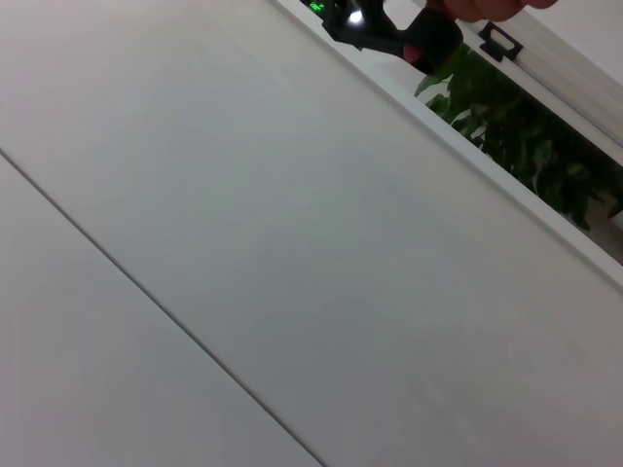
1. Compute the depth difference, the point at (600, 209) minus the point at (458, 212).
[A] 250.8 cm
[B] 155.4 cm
A
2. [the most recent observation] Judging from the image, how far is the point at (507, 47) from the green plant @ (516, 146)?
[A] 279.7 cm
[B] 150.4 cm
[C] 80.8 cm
B
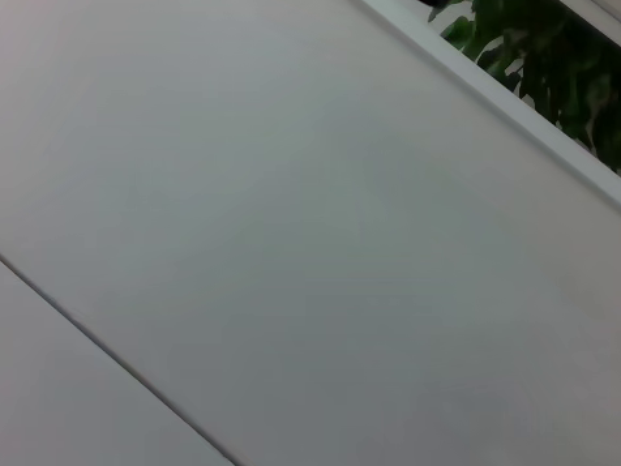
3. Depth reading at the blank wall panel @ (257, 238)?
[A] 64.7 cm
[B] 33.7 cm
A
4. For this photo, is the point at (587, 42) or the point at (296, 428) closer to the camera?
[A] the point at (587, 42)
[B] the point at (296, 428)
B
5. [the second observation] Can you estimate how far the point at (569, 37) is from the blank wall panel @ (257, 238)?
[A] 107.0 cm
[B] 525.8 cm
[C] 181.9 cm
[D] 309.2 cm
D
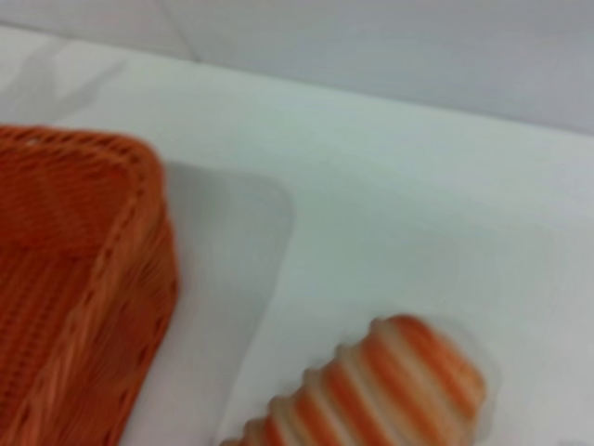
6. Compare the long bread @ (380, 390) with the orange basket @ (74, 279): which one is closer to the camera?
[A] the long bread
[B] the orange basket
A
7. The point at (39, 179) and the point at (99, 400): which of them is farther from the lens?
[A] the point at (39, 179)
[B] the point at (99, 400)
A
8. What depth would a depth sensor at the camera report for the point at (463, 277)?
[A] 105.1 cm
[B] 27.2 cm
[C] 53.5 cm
B
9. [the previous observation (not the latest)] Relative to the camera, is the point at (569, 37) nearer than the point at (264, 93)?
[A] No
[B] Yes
A
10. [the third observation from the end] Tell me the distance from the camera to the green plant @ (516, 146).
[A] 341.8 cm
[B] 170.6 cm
A
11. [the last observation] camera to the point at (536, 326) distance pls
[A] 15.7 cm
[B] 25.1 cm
B
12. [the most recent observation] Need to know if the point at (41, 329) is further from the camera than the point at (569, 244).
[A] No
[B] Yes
B
